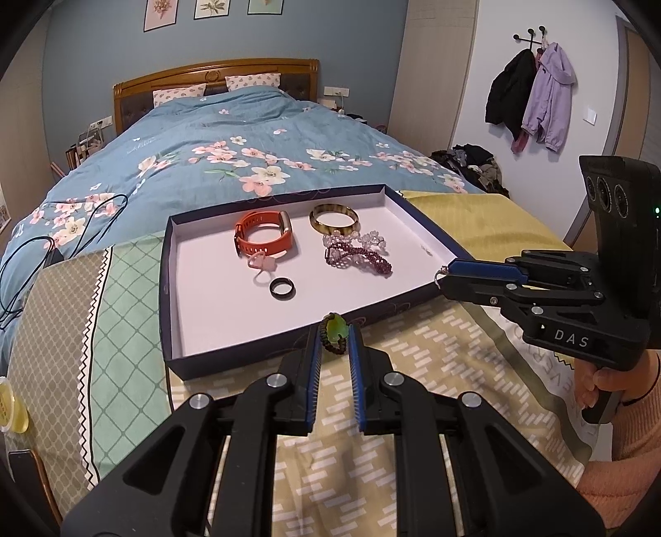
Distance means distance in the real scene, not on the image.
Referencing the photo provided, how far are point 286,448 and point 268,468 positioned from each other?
0.106 m

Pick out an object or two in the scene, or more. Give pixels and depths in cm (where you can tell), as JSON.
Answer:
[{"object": "dark beaded band", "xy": [335, 333]}, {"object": "shallow navy box tray", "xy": [167, 289], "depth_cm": 18.2}]

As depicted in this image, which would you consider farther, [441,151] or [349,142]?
[441,151]

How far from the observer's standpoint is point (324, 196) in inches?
12.93

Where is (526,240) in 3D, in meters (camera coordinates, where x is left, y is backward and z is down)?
(-0.353, -0.364, -0.046)

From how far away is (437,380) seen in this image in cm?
17.5

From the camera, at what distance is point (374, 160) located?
83.7cm

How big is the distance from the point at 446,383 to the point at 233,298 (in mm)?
194

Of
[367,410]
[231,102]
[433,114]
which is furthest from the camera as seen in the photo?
[433,114]

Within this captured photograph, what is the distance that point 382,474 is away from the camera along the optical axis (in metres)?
0.119

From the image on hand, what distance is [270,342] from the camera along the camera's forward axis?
0.526 ft

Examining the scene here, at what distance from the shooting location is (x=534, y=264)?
0.141 metres

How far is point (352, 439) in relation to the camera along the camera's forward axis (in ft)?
0.452

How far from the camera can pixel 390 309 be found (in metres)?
0.208

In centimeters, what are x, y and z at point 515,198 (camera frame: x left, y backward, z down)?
(-125.4, -138.2, -46.3)

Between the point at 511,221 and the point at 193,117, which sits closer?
the point at 511,221

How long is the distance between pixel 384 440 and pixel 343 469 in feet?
0.113

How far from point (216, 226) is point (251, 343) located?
180mm
